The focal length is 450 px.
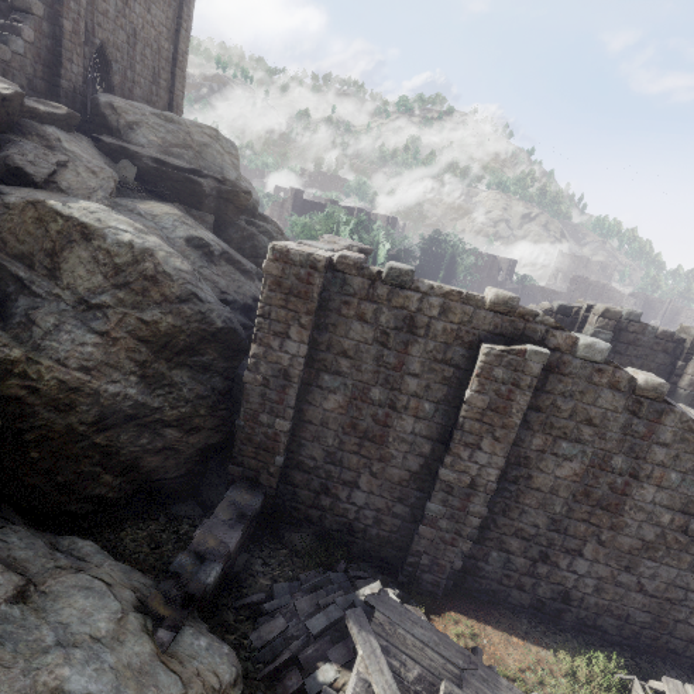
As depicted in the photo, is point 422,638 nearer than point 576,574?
Yes

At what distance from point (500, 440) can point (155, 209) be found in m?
12.5

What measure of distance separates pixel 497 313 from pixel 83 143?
1547 centimetres

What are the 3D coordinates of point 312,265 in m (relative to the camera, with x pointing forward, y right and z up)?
(9.83, -0.74, 1.73)

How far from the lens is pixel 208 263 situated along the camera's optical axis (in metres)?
14.6

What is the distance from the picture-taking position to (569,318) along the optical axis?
727 inches

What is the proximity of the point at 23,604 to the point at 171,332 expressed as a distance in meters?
5.77

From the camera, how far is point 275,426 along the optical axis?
11.0m

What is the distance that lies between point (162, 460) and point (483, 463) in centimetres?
786

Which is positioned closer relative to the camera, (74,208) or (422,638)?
(422,638)

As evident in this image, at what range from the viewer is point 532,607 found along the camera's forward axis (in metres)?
11.3

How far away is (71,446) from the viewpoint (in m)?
9.93

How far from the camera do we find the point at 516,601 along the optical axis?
11.3m

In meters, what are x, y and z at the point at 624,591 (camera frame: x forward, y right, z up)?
(10.80, 6.86, -6.07)

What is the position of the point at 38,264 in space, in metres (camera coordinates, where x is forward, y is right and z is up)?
(9.99, -6.69, 1.77)

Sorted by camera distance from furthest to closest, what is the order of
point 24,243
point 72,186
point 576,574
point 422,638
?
point 72,186, point 576,574, point 24,243, point 422,638

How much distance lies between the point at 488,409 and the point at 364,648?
17.3ft

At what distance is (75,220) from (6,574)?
701 cm

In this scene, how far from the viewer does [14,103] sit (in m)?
12.6

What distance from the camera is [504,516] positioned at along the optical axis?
35.6ft

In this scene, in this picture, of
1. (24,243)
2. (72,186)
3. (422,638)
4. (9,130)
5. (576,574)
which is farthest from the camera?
(9,130)

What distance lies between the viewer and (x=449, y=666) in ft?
26.4

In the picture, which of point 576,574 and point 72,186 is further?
point 72,186
